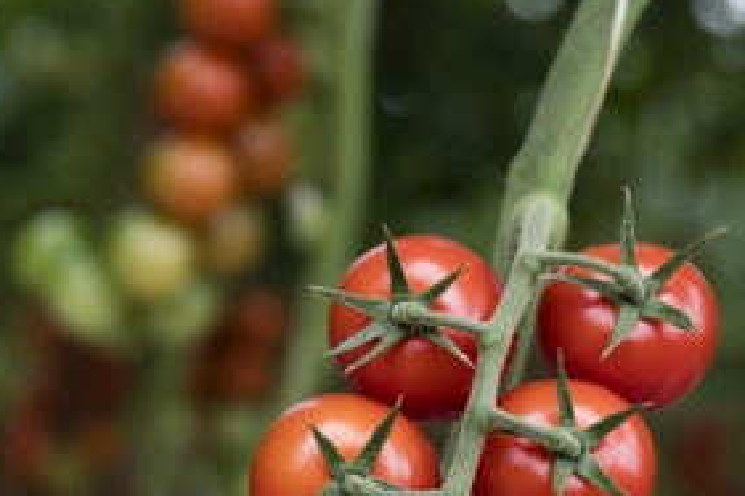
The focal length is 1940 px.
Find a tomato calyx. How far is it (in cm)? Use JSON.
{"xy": [629, 282], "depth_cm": 39.6}
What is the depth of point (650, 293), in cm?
40.2
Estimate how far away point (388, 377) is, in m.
0.420
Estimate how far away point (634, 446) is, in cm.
41.4
